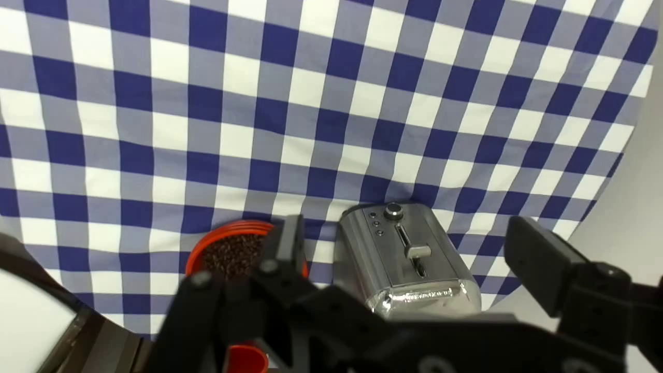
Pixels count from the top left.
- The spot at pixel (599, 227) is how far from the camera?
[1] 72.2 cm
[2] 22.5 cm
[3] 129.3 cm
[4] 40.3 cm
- 1
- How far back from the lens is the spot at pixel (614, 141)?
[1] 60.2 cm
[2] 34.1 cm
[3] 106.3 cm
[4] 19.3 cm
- 1
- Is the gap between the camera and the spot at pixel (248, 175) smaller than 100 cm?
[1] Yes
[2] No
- 1
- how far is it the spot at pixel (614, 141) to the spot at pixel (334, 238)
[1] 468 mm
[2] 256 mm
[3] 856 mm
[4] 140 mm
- 1
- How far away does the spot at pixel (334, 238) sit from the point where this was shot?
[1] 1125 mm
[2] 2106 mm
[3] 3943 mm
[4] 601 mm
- 4
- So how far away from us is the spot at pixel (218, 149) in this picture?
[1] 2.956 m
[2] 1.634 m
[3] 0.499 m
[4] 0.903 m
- 3
